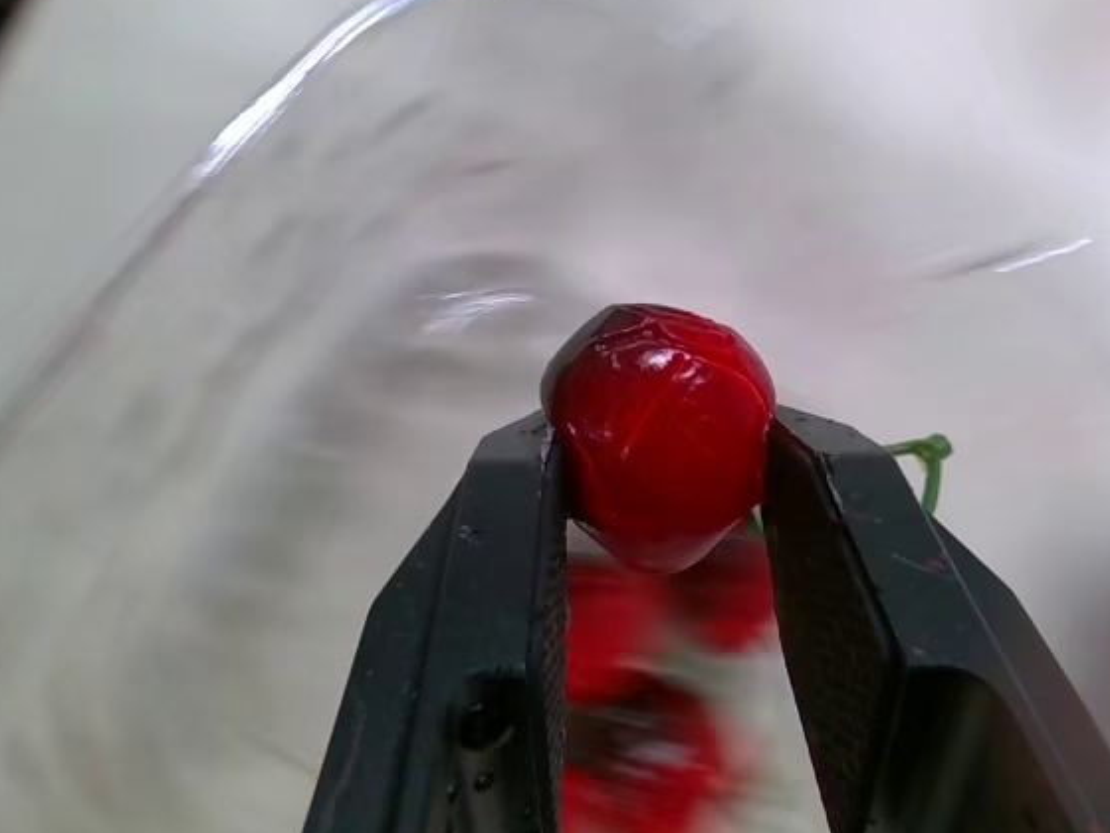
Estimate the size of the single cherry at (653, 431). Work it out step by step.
Actual size ≈ 3.1 cm
Edge pixels: (631, 567), (674, 307)
Apparent size = √((674 − 631)² + (567 − 307)²) = 264 px
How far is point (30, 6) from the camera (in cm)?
16.9
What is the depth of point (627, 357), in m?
0.083
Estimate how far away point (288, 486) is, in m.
0.152
